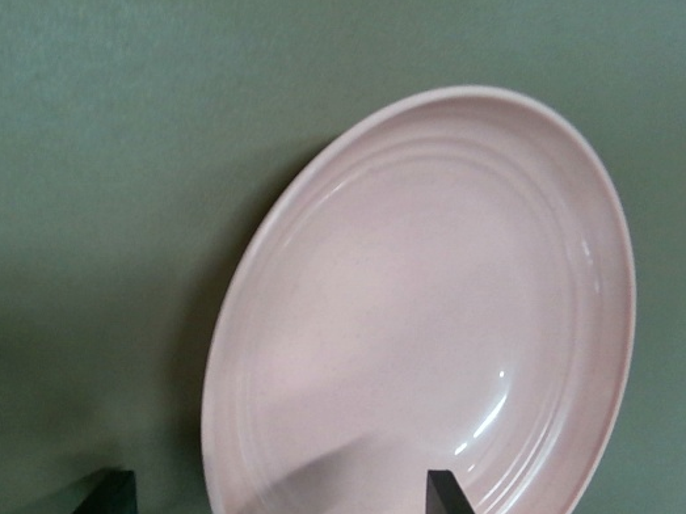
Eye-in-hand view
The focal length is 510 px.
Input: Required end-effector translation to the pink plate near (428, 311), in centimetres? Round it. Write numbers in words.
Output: five centimetres right, then five centimetres up, then three centimetres forward
